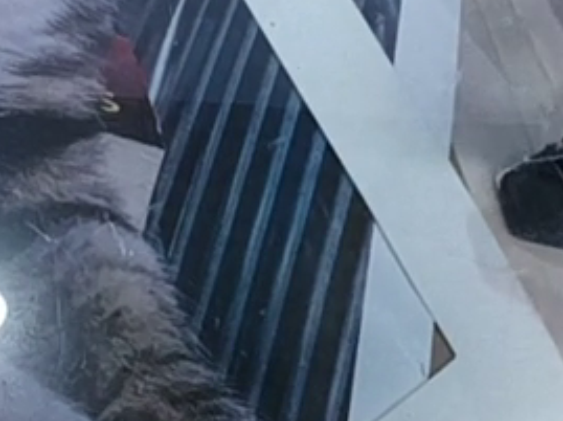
Which one is closer up, the spot at [541, 250] or the spot at [120, 342]?
spot at [120, 342]

Distance, the spot at [358, 133] to the spot at [486, 342]? I need it in metres. Just the number.
0.051

what depth is the spot at [358, 133] at
I need it in metres. Just the number.
0.152

The spot at [120, 342] from the spot at [285, 59], distance? I need it in metres. Just the number.
0.066

The spot at [285, 59] is how far from the camera? I need it in metres. Just the number.
0.149

From where this photo was taken, how far away is the spot at [241, 231]? I need it in metres. Just the number.
0.134

